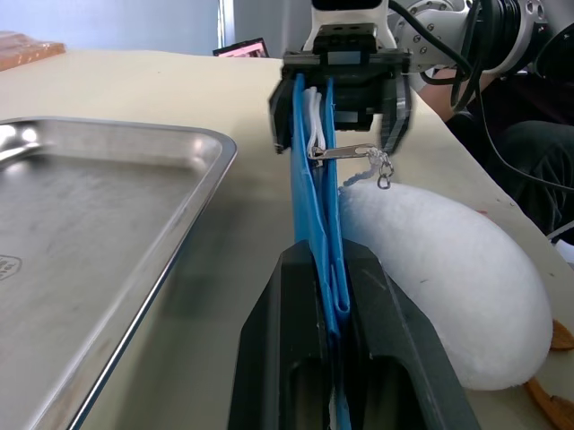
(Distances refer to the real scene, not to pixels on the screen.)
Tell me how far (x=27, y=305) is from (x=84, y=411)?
0.274 feet

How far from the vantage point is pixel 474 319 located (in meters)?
0.097

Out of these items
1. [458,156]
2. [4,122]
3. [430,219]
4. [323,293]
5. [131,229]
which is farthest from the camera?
[458,156]

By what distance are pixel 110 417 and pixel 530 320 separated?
0.138 metres

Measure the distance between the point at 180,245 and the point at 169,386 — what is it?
0.198ft

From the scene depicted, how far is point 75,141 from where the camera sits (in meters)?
0.279

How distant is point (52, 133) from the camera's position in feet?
0.914

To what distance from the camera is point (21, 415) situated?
11.9 centimetres

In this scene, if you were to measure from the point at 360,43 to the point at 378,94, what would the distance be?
0.099 feet

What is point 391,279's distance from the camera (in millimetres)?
69

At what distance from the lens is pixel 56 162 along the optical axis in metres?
0.277

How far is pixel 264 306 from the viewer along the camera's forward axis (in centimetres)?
6.6

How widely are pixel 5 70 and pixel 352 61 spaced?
0.575 meters

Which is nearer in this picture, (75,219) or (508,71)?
(75,219)

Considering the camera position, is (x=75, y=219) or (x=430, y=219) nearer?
(x=430, y=219)

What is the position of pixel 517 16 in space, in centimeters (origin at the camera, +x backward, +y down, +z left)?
(-26.4, -15.1, -17.3)

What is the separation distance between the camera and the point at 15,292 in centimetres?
16.4

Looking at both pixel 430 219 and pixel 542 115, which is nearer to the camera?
pixel 430 219

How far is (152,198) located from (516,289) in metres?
0.206

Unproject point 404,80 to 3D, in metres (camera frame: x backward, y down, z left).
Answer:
(-0.191, -0.074, -0.063)

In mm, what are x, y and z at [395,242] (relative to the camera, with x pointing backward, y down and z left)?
(-103, 8, -31)

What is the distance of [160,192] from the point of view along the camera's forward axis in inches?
9.41

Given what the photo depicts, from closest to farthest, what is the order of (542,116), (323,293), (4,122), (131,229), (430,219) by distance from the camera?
(323,293) < (430,219) < (131,229) < (4,122) < (542,116)
